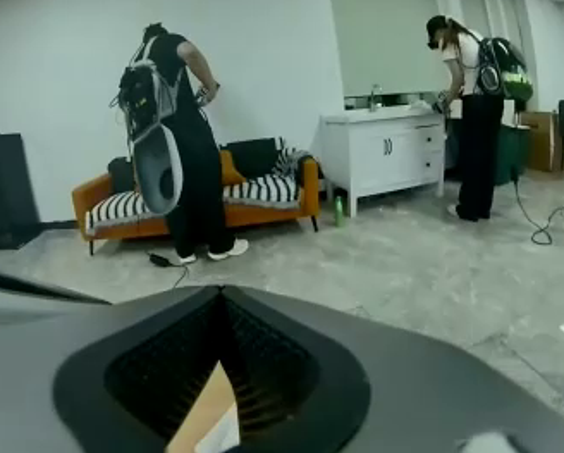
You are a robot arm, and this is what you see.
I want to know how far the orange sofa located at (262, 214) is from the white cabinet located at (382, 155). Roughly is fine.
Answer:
4 feet.
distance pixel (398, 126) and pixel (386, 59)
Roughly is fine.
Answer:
3 feet.
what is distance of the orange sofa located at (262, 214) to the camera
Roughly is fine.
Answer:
6 feet.
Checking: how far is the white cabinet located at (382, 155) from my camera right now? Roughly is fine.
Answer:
7 feet.
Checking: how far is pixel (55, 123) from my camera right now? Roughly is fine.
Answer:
5 feet.
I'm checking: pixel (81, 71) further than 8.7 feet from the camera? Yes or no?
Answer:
No.
